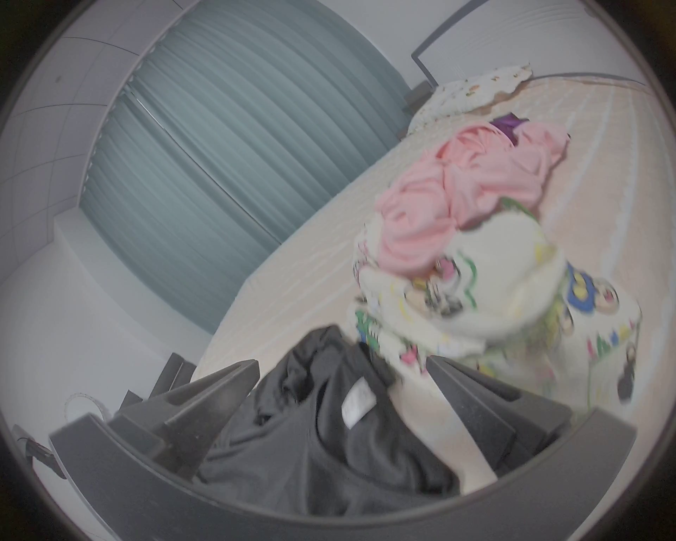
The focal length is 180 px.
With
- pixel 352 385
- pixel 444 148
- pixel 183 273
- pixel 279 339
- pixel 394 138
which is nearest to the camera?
pixel 352 385

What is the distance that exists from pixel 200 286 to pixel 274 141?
5.321 feet

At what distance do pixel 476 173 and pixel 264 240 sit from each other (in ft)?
5.28

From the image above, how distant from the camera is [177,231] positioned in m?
1.38

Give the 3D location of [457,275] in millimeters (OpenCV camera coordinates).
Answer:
(71, 2, 95)

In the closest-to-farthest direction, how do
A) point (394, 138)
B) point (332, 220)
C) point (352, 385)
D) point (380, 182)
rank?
point (352, 385) < point (380, 182) < point (332, 220) < point (394, 138)

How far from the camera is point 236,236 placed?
147.9cm

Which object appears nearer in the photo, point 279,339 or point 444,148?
point 444,148

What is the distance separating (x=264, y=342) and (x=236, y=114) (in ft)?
5.28

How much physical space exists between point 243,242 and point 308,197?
70.9cm

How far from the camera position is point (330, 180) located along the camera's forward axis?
1351 mm

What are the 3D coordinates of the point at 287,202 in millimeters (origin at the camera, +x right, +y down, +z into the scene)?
(-407, -554, 1398)

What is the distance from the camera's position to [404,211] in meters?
0.16

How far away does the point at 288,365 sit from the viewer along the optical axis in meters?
0.21

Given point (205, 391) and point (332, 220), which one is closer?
point (205, 391)

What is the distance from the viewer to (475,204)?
11.3 centimetres

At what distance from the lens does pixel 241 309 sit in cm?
74.5

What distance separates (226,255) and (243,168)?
2.647ft

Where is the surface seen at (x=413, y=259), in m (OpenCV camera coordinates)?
(0.061, -0.009, 0.140)

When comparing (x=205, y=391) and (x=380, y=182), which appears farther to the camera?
(x=380, y=182)

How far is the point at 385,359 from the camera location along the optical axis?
134 millimetres

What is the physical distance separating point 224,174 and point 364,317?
1625 millimetres

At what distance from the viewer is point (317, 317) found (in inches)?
11.54
